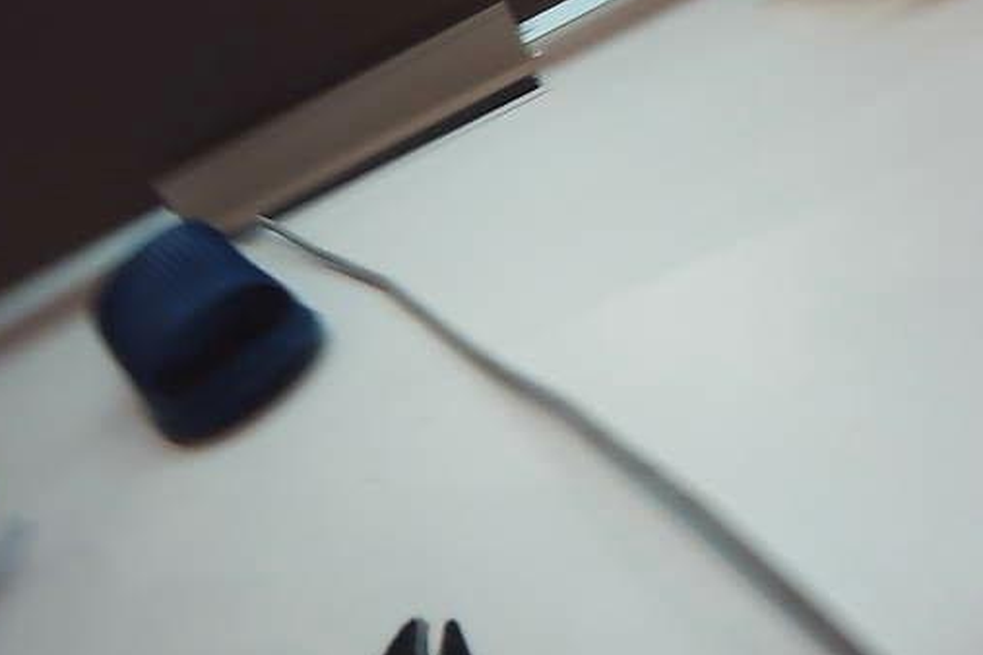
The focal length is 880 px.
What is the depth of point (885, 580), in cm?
23.4
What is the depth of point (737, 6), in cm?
64.4
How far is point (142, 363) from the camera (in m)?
0.510
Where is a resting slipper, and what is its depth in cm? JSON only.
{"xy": [204, 328], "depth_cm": 51.7}
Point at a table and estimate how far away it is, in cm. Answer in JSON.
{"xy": [778, 311], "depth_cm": 34.4}
